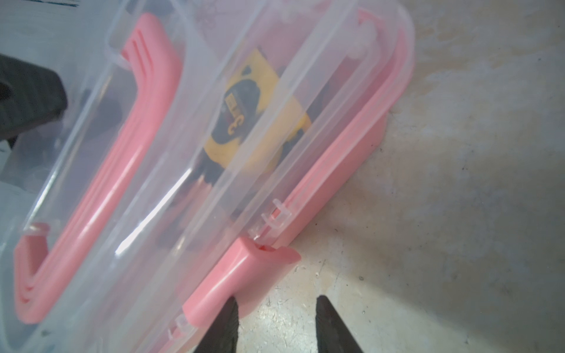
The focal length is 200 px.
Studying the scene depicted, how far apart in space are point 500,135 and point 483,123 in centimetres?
1.1

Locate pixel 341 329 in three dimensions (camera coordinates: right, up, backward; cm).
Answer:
(2.3, -5.0, -7.1)

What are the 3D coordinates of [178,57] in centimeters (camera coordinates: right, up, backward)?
(-3.8, 4.4, -7.5)

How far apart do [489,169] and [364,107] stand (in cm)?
10.6

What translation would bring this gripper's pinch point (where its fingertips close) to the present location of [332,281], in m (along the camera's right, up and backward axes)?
(0.039, -0.018, -0.051)

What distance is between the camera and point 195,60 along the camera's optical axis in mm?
77

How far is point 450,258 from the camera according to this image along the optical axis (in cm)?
12.0

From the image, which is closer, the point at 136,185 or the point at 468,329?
the point at 136,185

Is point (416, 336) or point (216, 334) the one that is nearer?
point (216, 334)

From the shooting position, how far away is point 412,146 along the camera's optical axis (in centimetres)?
13.7

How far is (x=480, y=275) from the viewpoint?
0.113 m

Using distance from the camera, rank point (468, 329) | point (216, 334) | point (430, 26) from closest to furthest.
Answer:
point (216, 334) → point (468, 329) → point (430, 26)

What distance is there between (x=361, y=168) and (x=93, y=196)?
0.151 m

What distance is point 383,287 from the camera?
132mm

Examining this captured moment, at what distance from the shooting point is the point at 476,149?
12.1 centimetres

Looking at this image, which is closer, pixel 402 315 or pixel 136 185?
pixel 136 185

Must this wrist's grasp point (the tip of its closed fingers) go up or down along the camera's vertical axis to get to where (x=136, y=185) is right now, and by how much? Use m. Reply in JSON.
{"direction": "up", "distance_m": 0.049}

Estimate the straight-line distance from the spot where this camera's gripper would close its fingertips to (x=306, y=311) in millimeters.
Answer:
73

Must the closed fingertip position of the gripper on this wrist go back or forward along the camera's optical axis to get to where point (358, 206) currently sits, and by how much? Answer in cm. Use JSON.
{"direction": "forward", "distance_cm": 5.1}

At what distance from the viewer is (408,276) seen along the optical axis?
127 millimetres

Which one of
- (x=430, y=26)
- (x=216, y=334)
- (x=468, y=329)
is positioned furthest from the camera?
(x=430, y=26)

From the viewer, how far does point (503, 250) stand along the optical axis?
110mm

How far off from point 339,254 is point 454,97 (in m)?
0.125

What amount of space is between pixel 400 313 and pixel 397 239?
43 mm

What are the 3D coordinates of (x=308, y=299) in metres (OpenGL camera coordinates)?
(0.023, -0.084, -0.152)

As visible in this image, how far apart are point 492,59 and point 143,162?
0.202 metres

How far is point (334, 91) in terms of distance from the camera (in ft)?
0.223
